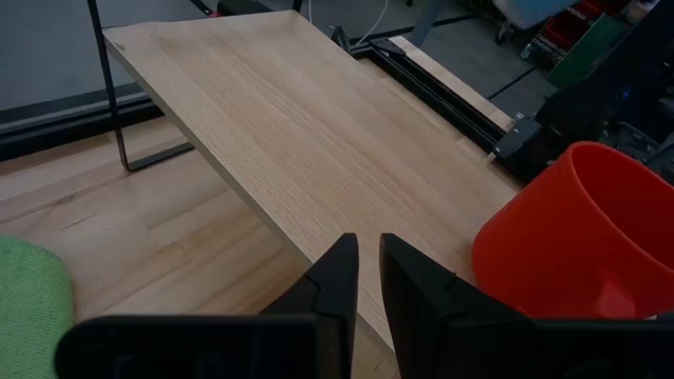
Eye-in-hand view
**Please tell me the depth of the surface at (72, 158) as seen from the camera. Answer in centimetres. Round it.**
That's 33 centimetres.

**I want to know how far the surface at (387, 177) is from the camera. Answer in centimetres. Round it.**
25 centimetres, roughly.

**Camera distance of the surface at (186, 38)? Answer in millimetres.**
Depth: 271 millimetres.

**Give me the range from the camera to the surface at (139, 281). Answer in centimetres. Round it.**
Estimated at 29 centimetres.

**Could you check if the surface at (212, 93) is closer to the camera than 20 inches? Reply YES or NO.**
YES

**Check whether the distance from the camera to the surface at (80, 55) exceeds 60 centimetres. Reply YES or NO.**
YES

